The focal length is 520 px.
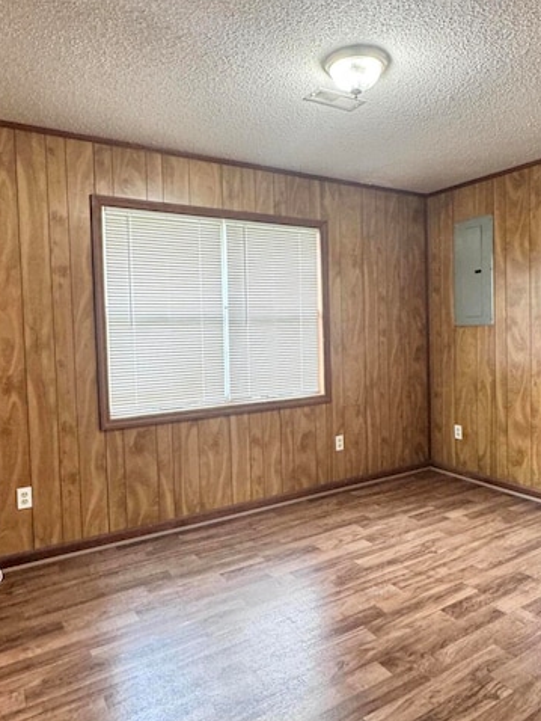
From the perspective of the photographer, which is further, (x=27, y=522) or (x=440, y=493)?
(x=440, y=493)

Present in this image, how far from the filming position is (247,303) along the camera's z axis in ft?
12.2

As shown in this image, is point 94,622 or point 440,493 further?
point 440,493

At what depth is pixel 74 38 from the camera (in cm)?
210

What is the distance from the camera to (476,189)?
3.97m

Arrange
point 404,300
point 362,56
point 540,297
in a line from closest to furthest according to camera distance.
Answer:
point 362,56
point 540,297
point 404,300

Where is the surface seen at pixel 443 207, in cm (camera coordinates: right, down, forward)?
(148, -130, 427)

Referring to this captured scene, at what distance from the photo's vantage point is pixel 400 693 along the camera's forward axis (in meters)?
1.84

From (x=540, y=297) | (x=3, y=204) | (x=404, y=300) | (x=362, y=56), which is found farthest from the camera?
(x=404, y=300)

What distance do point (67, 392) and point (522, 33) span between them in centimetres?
290

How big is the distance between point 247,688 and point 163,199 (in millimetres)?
2705

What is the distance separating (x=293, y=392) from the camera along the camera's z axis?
394cm

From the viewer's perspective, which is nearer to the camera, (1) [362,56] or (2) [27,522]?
(1) [362,56]

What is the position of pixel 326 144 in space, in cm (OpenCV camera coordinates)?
(37, -138, 326)

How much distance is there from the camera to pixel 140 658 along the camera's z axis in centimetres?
216

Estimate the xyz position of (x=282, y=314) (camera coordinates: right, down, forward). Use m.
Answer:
(0.11, -0.35, 3.87)

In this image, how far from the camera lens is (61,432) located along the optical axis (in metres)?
3.15

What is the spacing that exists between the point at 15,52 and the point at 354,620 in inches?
111

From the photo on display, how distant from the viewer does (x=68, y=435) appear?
3174mm

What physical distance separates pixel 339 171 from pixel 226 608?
2.97m

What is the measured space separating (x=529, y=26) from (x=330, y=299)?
233 centimetres

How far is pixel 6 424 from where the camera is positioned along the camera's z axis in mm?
3022

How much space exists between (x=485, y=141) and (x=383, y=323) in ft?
5.26
